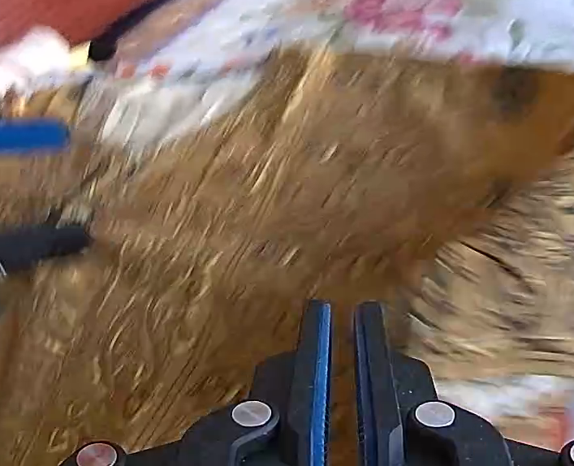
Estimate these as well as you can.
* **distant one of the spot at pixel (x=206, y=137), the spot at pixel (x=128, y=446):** The spot at pixel (x=206, y=137)
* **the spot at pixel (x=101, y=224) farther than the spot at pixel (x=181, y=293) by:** 4.7 centimeters
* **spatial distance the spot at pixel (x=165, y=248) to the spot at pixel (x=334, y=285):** 10.1 centimeters
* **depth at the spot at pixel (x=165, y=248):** 27.4 centimeters
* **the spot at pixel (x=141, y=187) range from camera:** 31.6 centimeters
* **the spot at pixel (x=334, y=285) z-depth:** 23.2 centimeters
